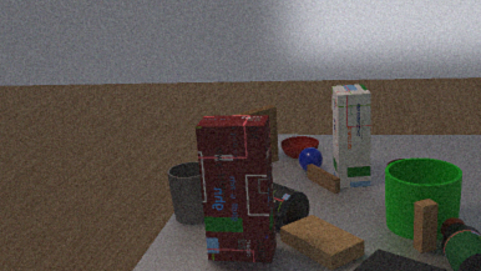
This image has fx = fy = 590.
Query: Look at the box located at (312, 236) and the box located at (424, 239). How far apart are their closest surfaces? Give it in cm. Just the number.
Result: 6.2
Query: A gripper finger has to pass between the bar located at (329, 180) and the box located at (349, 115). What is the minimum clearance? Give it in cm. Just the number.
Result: 0.8
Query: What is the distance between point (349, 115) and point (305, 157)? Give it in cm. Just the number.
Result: 12.3
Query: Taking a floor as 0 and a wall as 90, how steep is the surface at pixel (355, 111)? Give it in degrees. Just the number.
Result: 90
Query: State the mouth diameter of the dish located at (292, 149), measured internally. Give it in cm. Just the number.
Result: 6.5
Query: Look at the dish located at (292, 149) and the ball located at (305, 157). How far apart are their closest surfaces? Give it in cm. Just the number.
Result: 2.8
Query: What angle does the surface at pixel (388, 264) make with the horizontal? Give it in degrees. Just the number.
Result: 0
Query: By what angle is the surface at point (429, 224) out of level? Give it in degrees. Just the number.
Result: 90
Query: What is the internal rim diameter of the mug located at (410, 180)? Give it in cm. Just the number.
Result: 8.6
